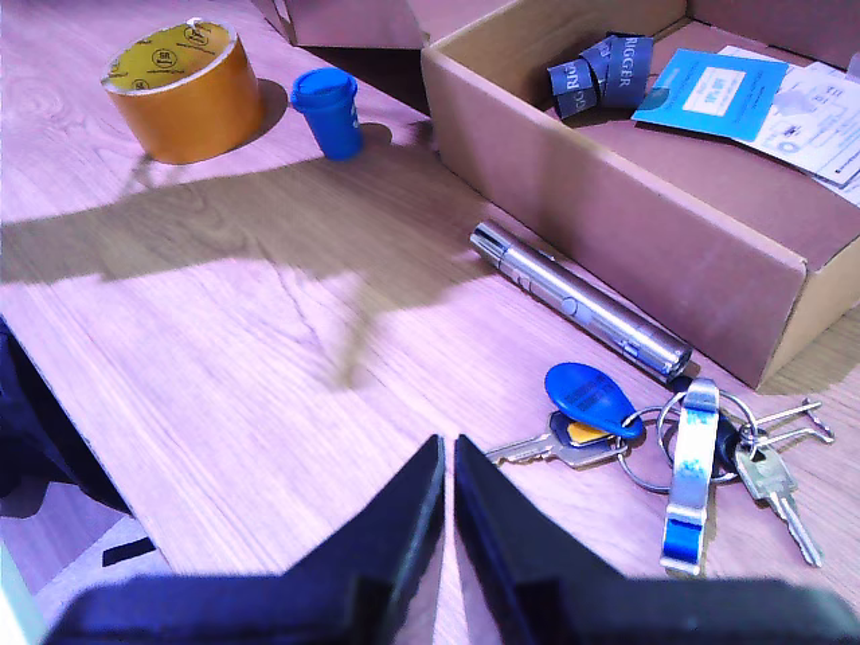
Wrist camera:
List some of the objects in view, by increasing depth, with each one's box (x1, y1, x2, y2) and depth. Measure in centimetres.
- cardboard box: [422, 0, 860, 387], 19.8 cm
- silver metal flashlight: [470, 222, 692, 383], 23.6 cm
- white paper leaflet: [720, 46, 860, 207], 31.2 cm
- dark blue rolled strap: [602, 36, 653, 109], 31.9 cm
- dark blue rolled strap: [548, 59, 598, 118], 32.6 cm
- blue plastic container: [292, 67, 363, 160], 33.4 cm
- blue paper card: [632, 48, 787, 141], 33.7 cm
- orange tape roll: [102, 19, 263, 164], 35.0 cm

